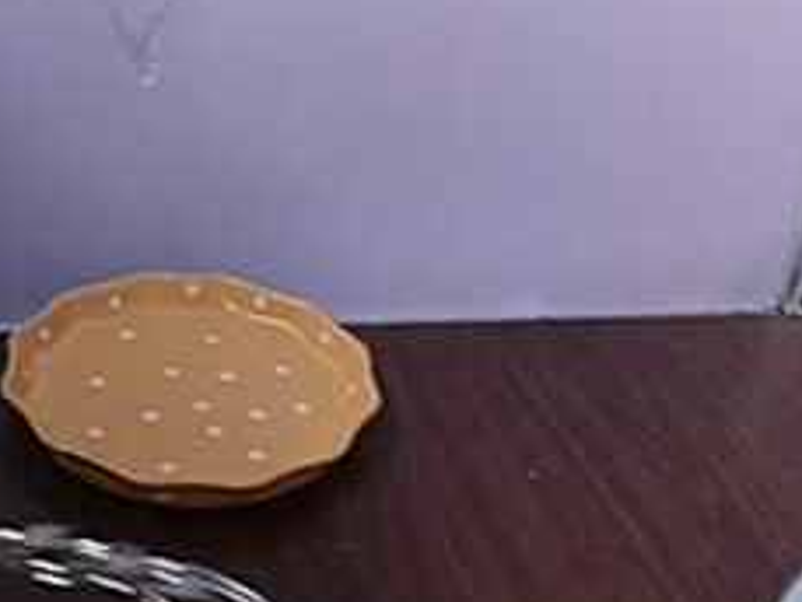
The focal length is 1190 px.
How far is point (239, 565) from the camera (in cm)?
53.0
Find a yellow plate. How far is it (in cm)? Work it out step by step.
Position in the image: (201, 386)
Opposite edges: (5, 376), (375, 402)
Size in pixels = sqrt((375 - 5)^2 + (402 - 376)^2) = 371 px
True size ≈ 19.2 cm
Depth = focal length * true size / size in pixels = 1190 * 19.2 / 371 = 61.6 cm
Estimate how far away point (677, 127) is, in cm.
78.9
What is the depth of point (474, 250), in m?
0.803
